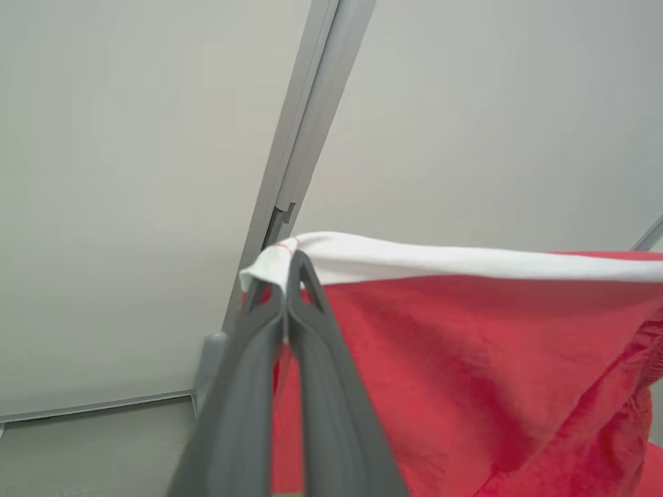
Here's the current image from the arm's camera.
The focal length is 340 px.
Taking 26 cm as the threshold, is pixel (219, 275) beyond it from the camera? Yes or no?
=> yes
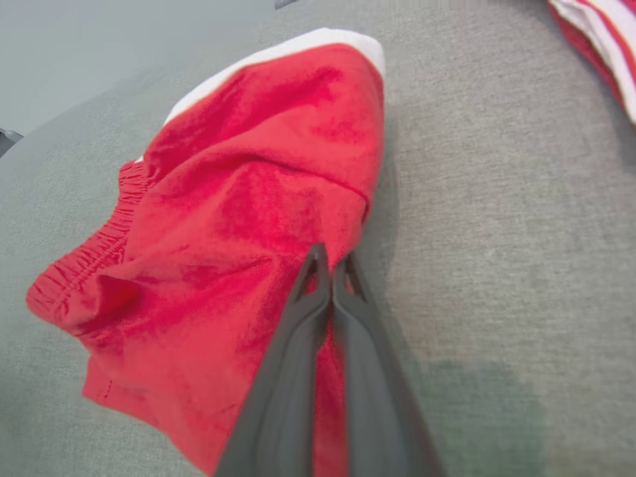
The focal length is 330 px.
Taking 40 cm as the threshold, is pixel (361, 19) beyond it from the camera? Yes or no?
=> no
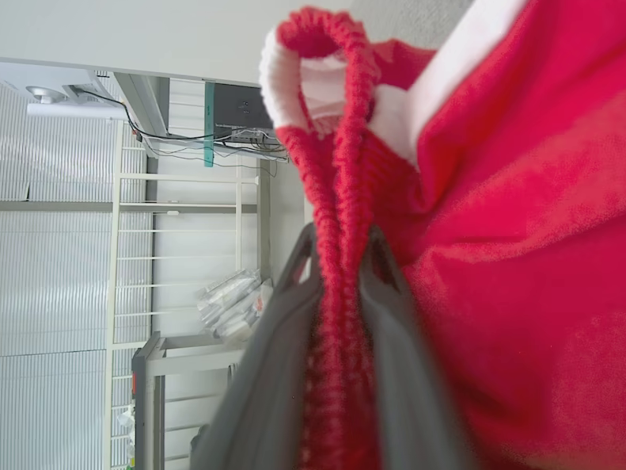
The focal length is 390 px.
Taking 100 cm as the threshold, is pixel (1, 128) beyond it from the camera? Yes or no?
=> yes
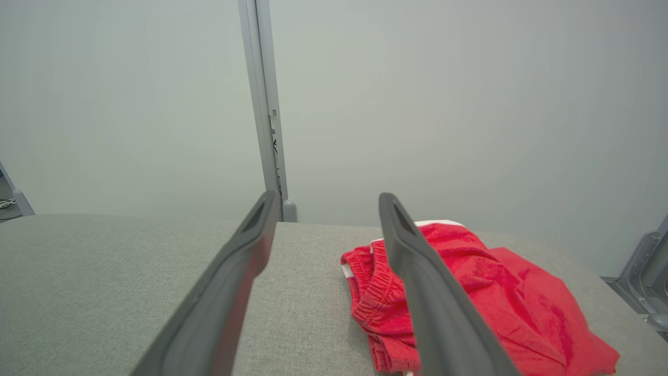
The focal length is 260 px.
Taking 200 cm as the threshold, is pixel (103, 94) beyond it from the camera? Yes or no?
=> no
